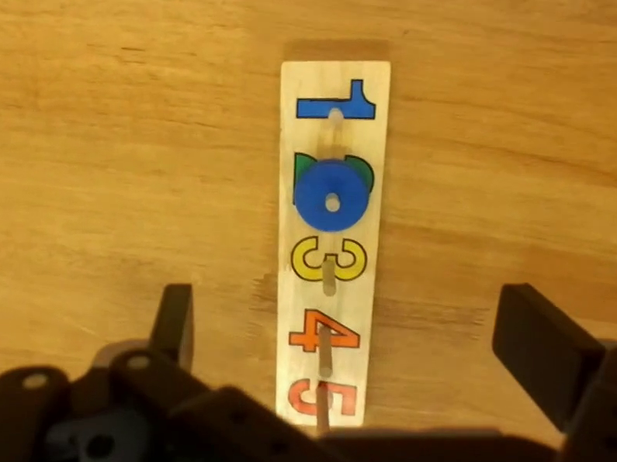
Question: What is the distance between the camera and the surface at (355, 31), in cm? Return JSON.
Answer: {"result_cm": 28.9}

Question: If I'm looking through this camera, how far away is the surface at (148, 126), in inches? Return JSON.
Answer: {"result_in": 11.9}

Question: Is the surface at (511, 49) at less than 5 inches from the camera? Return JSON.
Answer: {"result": false}

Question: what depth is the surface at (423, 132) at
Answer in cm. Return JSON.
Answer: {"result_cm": 30.5}

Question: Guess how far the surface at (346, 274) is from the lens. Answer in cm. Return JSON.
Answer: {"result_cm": 32.6}

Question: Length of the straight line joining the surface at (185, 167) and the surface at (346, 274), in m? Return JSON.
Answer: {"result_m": 0.108}

